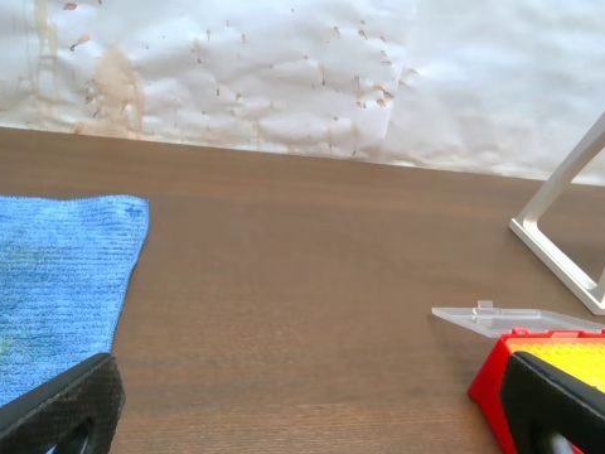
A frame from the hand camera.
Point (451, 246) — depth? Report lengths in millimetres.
487 millimetres.
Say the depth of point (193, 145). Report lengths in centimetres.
60.2 centimetres.
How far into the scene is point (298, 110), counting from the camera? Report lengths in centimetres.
60.2 centimetres.
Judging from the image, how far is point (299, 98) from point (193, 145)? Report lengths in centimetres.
17.0 centimetres.
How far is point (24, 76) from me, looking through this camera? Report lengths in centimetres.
52.1 centimetres.
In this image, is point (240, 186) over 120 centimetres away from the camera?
No.
